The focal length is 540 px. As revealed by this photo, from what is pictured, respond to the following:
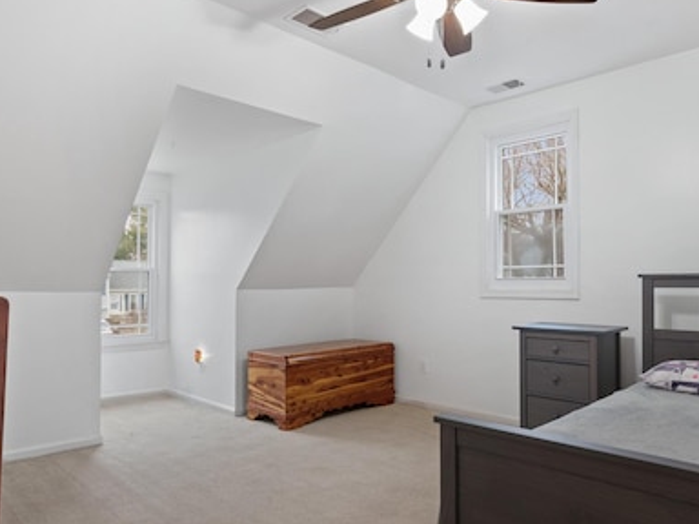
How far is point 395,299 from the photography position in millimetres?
5204

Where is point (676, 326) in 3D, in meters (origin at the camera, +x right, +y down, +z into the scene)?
(2.11, 0.42, 3.34)

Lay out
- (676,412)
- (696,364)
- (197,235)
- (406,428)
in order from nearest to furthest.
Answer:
(676,412) → (696,364) → (406,428) → (197,235)

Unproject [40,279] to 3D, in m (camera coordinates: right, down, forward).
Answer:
(-2.05, 0.12, 3.73)

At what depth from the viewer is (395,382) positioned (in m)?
5.15

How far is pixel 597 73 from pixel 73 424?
14.6 feet

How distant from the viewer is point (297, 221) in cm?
456

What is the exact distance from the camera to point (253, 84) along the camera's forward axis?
346 cm

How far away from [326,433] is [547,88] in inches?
124

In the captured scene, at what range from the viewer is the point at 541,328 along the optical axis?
340 cm

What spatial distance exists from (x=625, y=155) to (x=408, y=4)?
1.92 meters

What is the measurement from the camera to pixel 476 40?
331 cm

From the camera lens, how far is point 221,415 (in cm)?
467

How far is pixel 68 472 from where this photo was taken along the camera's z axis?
11.0ft

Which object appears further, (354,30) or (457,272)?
(457,272)

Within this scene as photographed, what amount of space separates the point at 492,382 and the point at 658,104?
239 cm

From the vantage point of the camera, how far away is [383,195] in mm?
4874

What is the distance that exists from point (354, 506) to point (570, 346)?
163cm

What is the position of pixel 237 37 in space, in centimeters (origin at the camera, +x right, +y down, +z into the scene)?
(-63, -129, 318)

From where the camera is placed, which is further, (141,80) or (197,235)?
(197,235)

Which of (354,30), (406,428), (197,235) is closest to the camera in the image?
(354,30)

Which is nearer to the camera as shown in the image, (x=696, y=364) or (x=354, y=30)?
(x=696, y=364)

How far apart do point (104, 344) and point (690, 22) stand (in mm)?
5309
